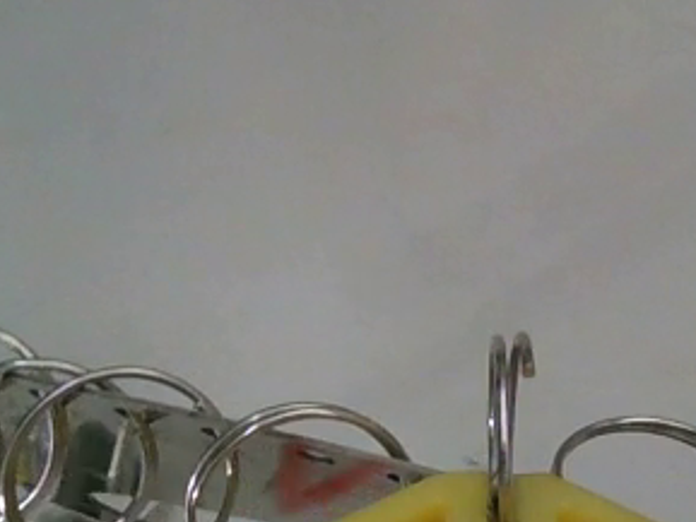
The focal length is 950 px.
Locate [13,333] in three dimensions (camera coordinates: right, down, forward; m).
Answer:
(-0.087, 0.018, 0.266)

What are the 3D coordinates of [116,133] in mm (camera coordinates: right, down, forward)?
(-71, -40, 306)

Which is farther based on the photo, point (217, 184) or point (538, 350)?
point (217, 184)

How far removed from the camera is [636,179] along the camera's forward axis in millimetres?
319

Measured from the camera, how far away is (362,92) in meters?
0.328

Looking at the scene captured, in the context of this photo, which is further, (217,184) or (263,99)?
(263,99)

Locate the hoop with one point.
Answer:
(319,475)

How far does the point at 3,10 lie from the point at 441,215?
0.162 meters

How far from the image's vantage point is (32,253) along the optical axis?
28.0 centimetres

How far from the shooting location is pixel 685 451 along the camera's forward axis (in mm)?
265

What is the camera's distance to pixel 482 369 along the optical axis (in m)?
0.274

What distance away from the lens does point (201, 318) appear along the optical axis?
0.274m

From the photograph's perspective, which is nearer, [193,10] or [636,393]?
[636,393]

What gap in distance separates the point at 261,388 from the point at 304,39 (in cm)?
13.5

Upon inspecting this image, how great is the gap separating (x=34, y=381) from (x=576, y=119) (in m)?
0.226

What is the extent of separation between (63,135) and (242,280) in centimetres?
7.5

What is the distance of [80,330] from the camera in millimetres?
269

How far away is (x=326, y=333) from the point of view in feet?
0.904
